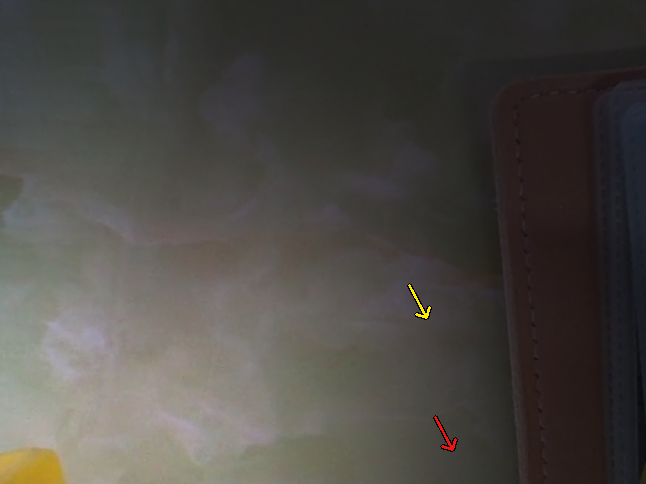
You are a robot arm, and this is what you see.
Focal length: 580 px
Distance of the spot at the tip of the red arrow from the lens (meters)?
0.100 metres
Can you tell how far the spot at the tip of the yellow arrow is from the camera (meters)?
0.101 metres
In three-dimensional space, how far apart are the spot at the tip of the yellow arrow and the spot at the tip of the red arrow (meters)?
0.024 metres
